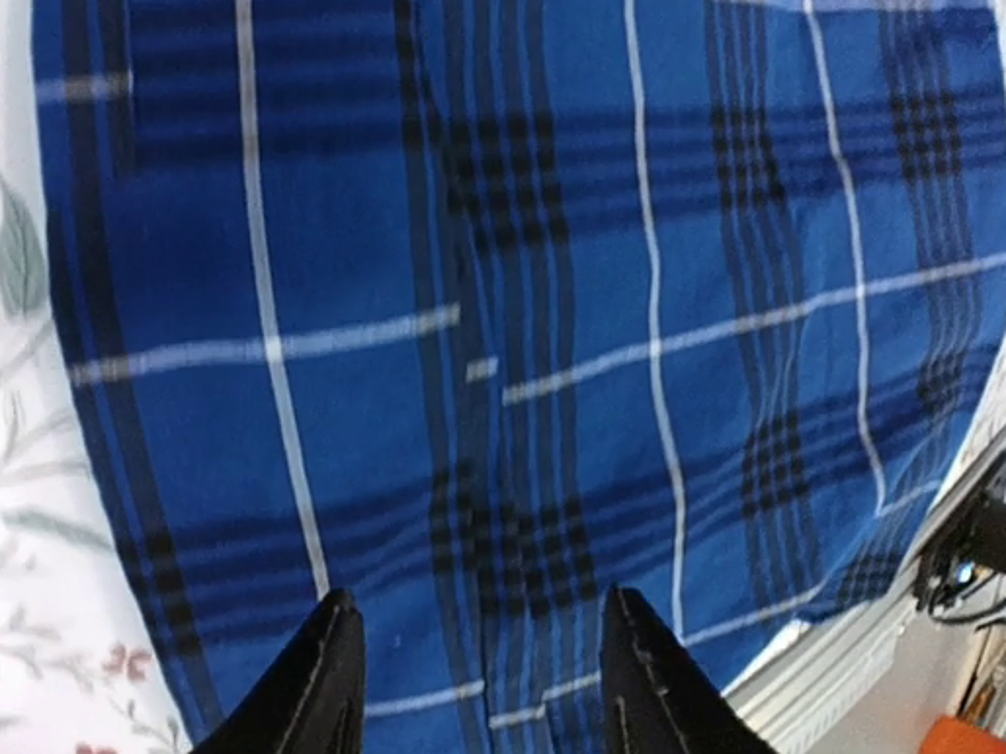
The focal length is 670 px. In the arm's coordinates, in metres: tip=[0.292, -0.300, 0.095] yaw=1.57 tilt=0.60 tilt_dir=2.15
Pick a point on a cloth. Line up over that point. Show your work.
Cloth: pixel (530, 182)
Going straight down, the gripper lands at: (329, 451)
Error right in the image: about 0.066 m
Error up in the image: about 0.067 m
Image right, in the arm's axes = (cos(yaw), sin(yaw)) = (cos(1.57), sin(1.57)) = (0.001, 1.000)
Image up, in the arm's axes = (-sin(yaw), cos(yaw)) = (-1.000, 0.001)
Move = error right * image right + error up * image up = 0.066 * (0.001, 1.000) + 0.067 * (-1.000, 0.001) = (-0.067, 0.066) m
New position = tip + move = (0.292, -0.300) + (-0.067, 0.066) = (0.225, -0.234) m
Length of the move = sqrt((-0.067)^2 + 0.066^2) = 0.094 m
Lined up before moving (within 0.02 m)? 0.094 >= 0.02, so no
